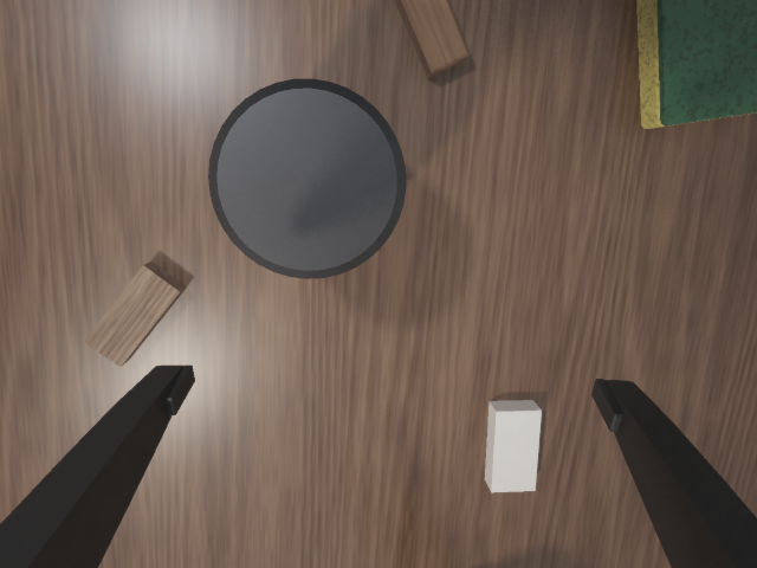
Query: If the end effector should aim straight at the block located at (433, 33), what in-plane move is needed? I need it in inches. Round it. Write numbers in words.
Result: right: one inch, up: three inches
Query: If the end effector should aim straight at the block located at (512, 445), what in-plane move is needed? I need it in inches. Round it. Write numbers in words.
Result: right: three inches, down: six inches
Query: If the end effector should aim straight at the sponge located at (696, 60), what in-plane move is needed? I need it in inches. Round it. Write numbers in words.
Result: right: six inches, up: three inches
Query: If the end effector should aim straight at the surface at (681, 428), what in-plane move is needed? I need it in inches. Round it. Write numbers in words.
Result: right: eight inches, down: six inches
